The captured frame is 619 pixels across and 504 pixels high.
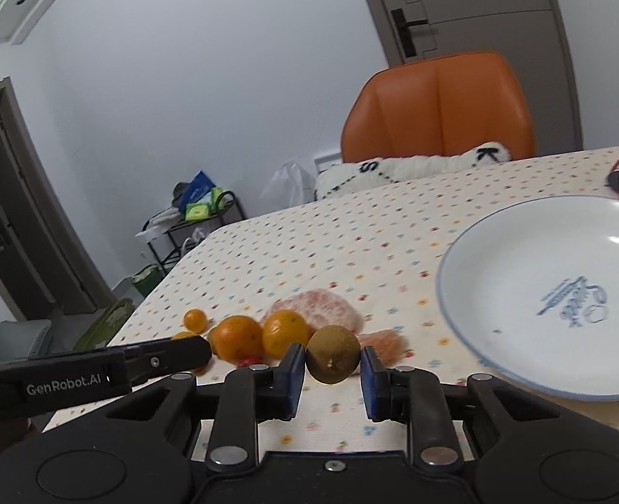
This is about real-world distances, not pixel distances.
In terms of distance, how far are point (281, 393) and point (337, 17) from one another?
1753 millimetres

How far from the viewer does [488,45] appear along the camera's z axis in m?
1.292

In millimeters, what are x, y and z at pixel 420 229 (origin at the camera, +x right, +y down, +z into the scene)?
(121, -26, 379)

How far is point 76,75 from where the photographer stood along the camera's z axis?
185.3 centimetres

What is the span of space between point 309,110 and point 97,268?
2.081m

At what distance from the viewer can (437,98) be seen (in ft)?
2.478

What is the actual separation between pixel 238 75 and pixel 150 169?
34.24 inches

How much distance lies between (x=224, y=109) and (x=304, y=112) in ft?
1.475

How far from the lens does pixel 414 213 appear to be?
41.9 cm

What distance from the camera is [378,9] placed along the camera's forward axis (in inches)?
52.98

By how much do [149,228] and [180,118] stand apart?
696 millimetres

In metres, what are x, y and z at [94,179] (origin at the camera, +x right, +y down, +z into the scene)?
(-1.592, -0.545, 2.265)

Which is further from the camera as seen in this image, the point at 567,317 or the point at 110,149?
the point at 110,149

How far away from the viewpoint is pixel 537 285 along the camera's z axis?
230 millimetres

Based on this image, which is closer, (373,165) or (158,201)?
(373,165)

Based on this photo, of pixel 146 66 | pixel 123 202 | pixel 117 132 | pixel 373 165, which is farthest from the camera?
pixel 123 202

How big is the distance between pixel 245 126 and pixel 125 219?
1226 millimetres

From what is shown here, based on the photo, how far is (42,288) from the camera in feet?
9.435

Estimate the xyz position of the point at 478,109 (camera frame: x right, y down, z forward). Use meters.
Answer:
(0.358, -0.312, 0.669)

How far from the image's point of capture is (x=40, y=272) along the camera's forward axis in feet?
8.719

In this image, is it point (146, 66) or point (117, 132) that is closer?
point (146, 66)

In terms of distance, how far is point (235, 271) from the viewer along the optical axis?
0.460 metres

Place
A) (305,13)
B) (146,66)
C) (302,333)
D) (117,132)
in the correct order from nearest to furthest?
(302,333)
(305,13)
(146,66)
(117,132)
